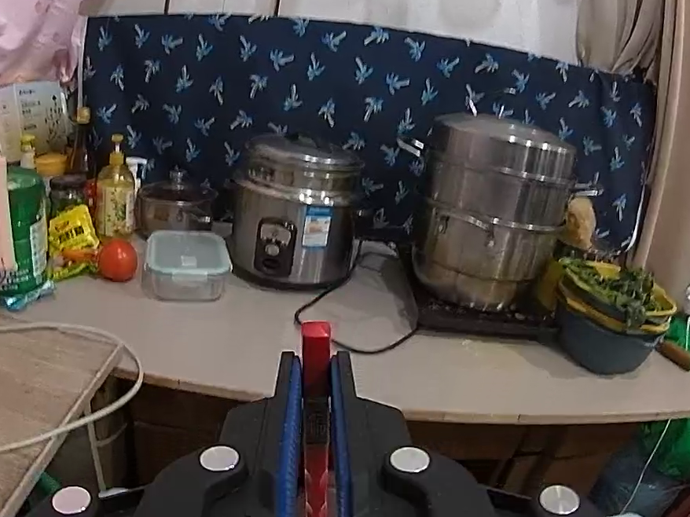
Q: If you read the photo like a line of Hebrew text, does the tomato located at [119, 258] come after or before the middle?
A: after
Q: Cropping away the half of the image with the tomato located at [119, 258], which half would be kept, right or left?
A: right
